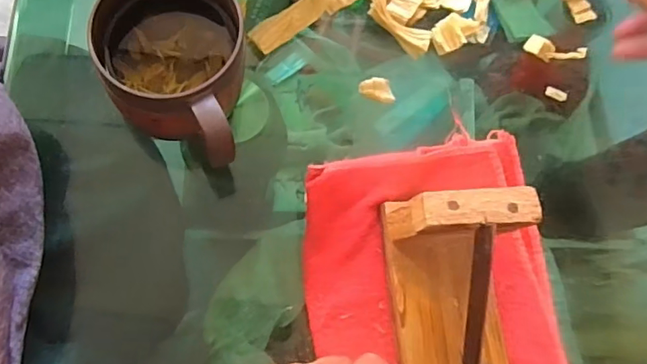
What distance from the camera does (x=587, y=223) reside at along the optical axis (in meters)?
0.68

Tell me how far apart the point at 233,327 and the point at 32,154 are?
239 mm

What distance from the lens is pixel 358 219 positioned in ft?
1.14

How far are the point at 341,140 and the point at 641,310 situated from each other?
15.54 inches

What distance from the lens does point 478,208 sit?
0.931ft

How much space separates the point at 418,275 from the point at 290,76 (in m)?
0.42

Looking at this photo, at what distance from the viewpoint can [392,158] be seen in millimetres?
352

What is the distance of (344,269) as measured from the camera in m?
0.34

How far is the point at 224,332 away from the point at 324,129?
29.0 cm

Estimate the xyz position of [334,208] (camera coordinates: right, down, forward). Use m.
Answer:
(0.004, 0.016, 0.338)

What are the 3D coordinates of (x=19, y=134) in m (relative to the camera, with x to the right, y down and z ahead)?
(-0.185, -0.028, 0.285)

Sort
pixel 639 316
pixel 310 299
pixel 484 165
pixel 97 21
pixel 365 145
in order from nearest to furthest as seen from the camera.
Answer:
pixel 97 21 < pixel 310 299 < pixel 484 165 < pixel 365 145 < pixel 639 316

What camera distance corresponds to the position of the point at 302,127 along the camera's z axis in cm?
68.7

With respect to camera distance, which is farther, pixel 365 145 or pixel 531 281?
pixel 365 145

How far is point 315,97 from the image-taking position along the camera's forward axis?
0.68 metres

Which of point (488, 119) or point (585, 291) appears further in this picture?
point (585, 291)

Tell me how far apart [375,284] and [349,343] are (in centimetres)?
4.0

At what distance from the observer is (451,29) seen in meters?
0.40

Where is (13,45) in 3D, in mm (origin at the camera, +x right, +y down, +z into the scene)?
(-244, -107, 359)

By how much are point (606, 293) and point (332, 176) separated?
0.52m

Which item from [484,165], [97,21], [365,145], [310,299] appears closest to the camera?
[97,21]

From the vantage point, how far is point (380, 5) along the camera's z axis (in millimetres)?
390

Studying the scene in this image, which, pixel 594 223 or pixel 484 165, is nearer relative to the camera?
pixel 484 165
